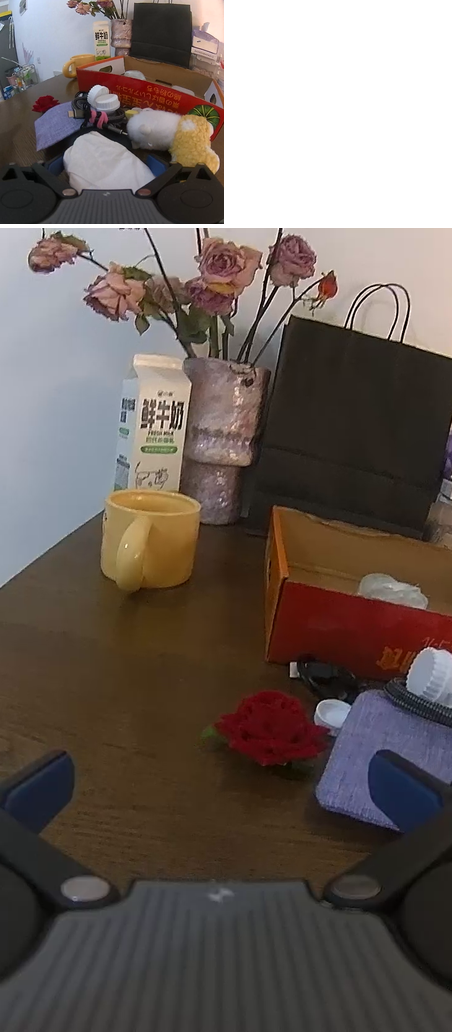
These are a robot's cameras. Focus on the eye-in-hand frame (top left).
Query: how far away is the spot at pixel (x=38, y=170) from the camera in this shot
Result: 6.7 cm
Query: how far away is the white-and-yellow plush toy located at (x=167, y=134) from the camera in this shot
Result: 14.2 cm
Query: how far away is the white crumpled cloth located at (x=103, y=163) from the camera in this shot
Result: 10.3 cm
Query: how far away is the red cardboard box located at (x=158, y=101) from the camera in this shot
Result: 21.2 cm
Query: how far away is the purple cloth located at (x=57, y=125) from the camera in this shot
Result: 17.6 cm
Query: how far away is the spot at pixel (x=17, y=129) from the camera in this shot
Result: 21.6 cm
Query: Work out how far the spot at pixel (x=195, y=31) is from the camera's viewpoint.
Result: 31.2 cm
